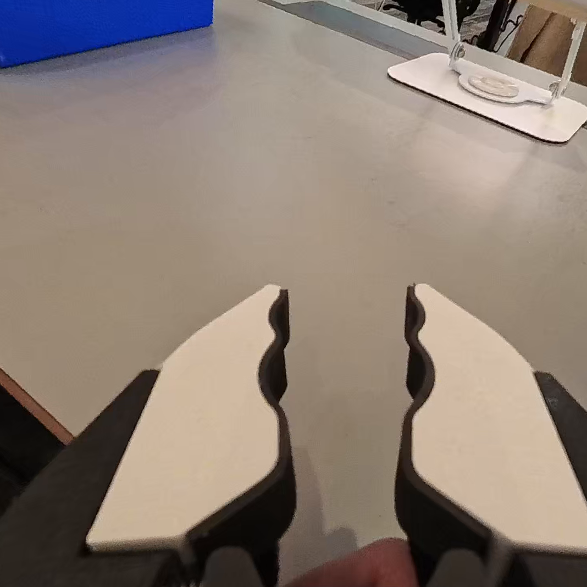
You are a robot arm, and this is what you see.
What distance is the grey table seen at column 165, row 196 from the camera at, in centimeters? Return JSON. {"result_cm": 30.8}
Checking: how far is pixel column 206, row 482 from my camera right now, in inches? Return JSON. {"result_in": 2.8}
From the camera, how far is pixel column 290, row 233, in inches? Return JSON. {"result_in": 11.4}
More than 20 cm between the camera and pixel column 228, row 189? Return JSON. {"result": true}
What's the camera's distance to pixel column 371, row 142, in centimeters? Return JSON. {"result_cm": 40.1}
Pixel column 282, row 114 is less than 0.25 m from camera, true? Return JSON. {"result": false}
